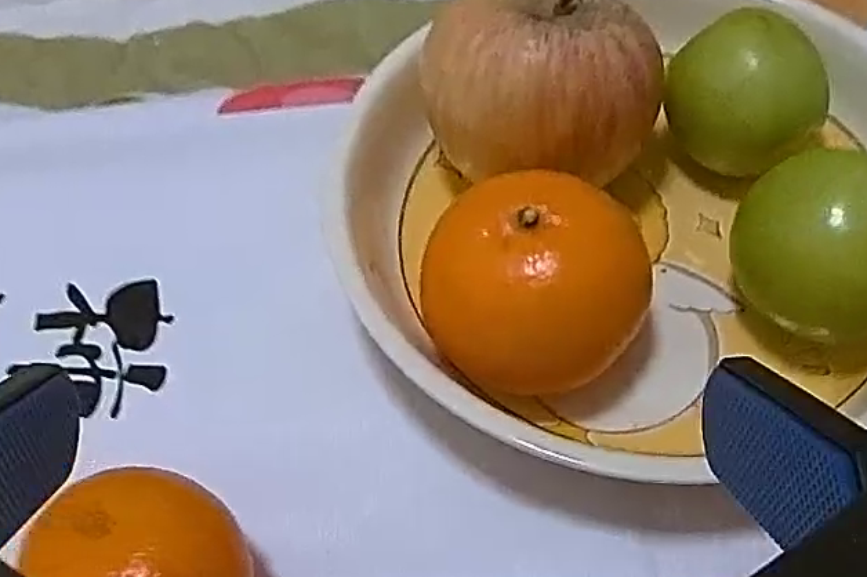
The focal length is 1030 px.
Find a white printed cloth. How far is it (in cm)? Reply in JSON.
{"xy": [158, 232], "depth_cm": 33.9}
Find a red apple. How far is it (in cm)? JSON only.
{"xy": [540, 76], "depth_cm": 28.0}
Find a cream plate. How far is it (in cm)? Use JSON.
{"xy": [365, 232], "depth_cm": 29.6}
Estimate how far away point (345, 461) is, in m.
0.273
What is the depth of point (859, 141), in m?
0.324
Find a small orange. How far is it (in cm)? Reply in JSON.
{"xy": [137, 566], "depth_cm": 21.3}
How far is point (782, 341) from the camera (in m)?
0.277
